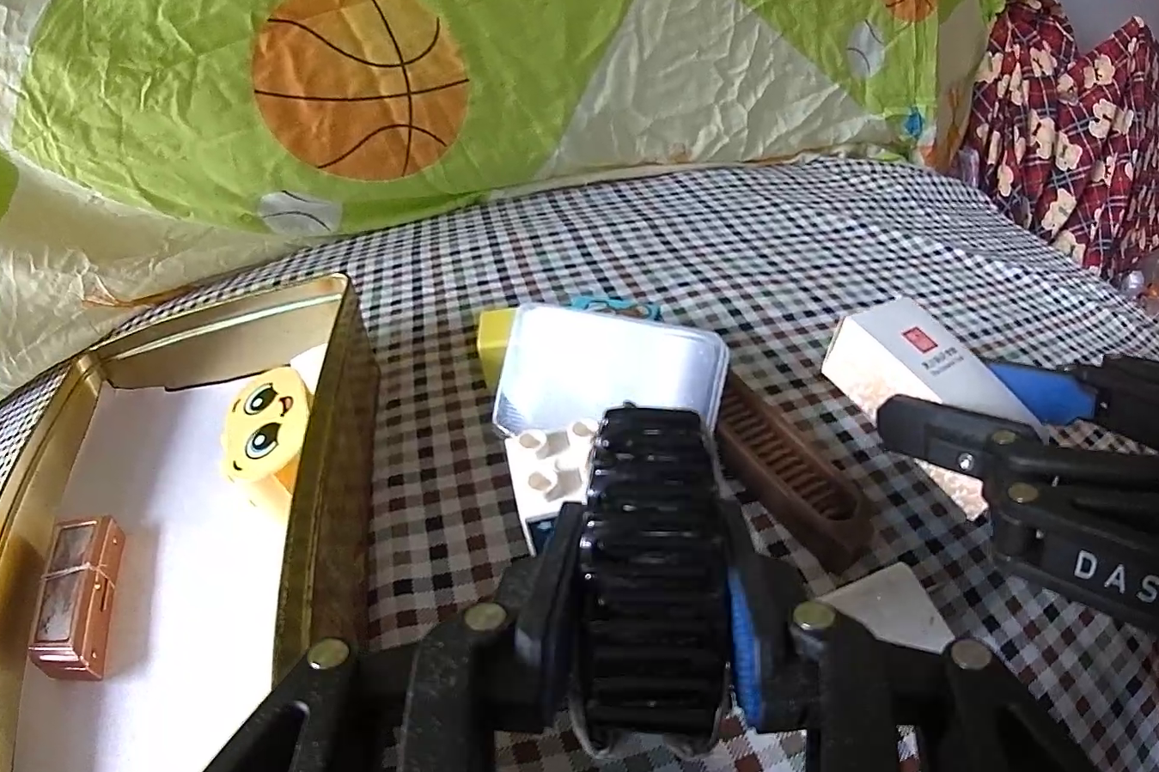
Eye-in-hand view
### Does a push to the left in the image carry the yellow face toy away from or toward the white building block at (549, 477)?
Away from.

### If you ran np.flipud on the photo, which side would the yellow face toy appear on, right or left?
Left.

### To centre the brown comb in a zoomed-in view, which direction should the image itself be dragged, right or left?
Left.

### If objects are stored in an array ordered by image column, with index 0 at the left, which gets index 0: the brown comb or the white building block at (549, 477)?
The white building block.

